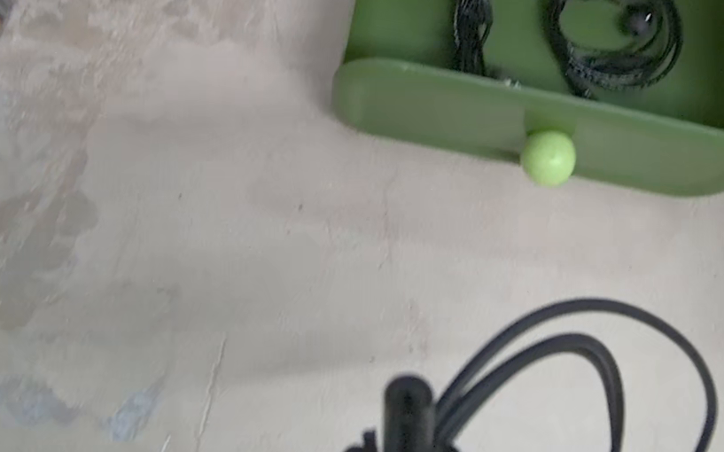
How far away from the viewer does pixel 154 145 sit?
27.8 cm

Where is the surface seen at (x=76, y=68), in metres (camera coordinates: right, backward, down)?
(-0.133, -0.283, -0.071)

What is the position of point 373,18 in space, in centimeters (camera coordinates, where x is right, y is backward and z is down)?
(0.6, -29.2, -10.0)

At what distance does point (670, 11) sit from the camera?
0.966 feet

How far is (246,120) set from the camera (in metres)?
0.28

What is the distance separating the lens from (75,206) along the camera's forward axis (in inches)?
10.62

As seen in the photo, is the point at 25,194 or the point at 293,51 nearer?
the point at 25,194

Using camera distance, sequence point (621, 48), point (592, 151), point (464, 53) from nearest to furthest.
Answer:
point (592, 151) → point (464, 53) → point (621, 48)

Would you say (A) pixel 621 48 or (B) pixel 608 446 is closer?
(B) pixel 608 446

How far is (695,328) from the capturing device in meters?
0.28

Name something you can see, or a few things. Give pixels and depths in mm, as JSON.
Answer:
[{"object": "open bottom drawer", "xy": [595, 149], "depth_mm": 254}]

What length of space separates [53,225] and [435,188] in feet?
0.55

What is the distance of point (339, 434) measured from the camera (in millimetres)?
259

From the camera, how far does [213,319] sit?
0.867 feet

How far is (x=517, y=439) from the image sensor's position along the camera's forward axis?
264 millimetres

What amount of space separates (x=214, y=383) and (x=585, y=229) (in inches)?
7.13

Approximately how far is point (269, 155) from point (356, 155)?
0.04m

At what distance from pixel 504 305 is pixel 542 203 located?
52 mm
